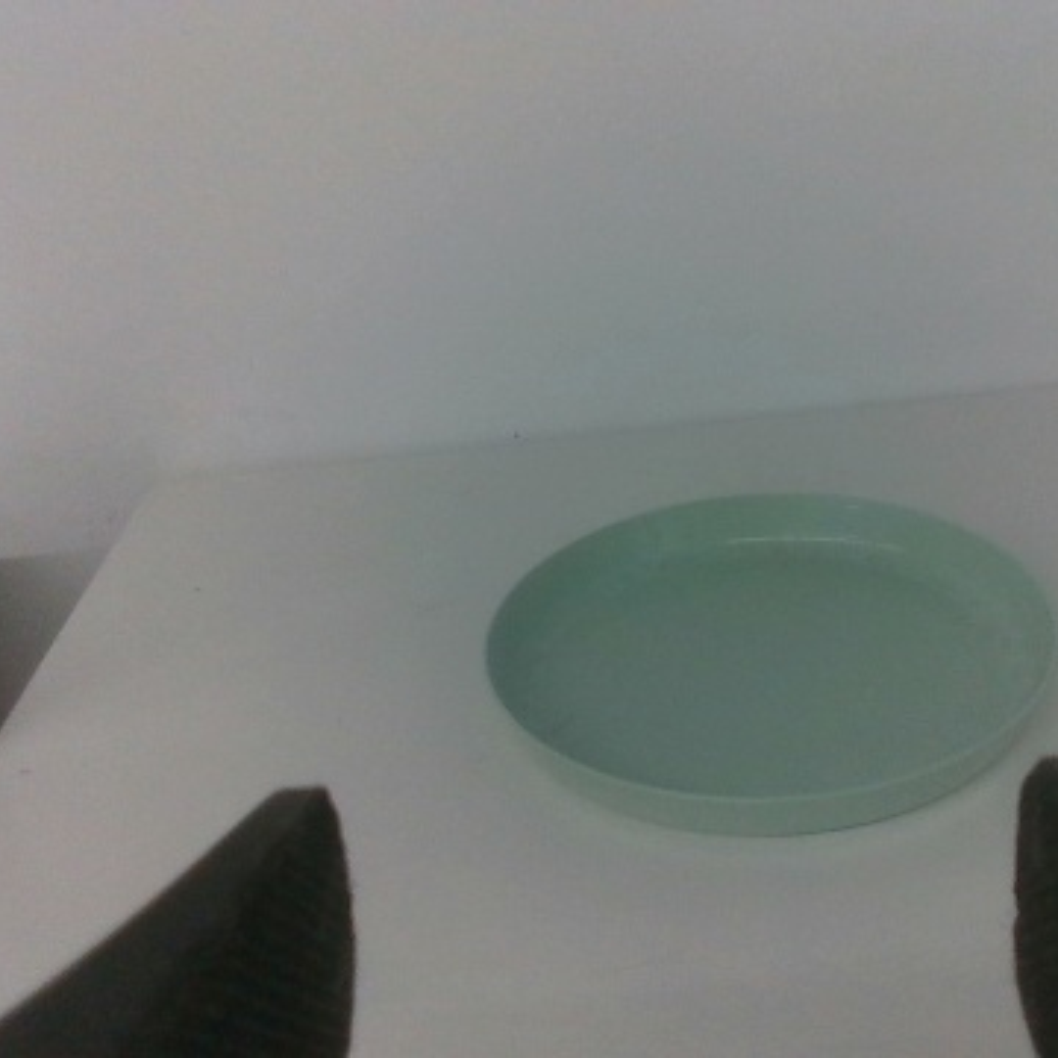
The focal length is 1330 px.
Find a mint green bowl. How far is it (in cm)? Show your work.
Pixel: (774, 650)
Edges: (489, 664), (1047, 664)
Apparent size = 1047 - 489 = 558 px
Physical size ~ 18.6 cm
Depth = focal length * physical size / apparent size = 1330 * 18.6 / 558 = 44.3 cm
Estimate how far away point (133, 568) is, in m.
0.577
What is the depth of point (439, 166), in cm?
60.2
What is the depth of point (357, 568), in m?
0.558
